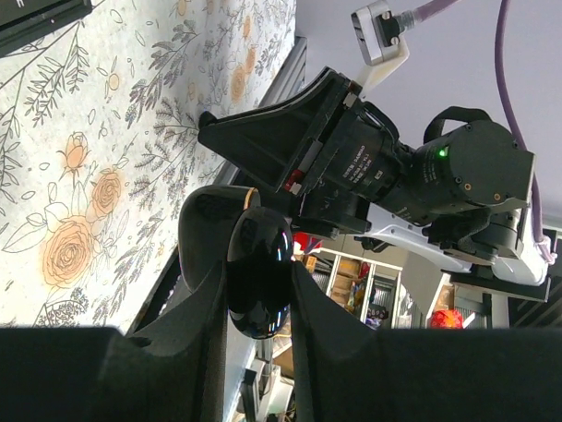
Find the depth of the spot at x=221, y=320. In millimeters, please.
103 mm.
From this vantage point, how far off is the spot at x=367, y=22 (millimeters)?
284 mm.
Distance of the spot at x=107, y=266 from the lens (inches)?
10.0 in.
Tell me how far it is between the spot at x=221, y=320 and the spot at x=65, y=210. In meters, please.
0.143 m.
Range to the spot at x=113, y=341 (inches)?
1.5 in.
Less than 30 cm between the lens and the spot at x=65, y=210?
Yep.
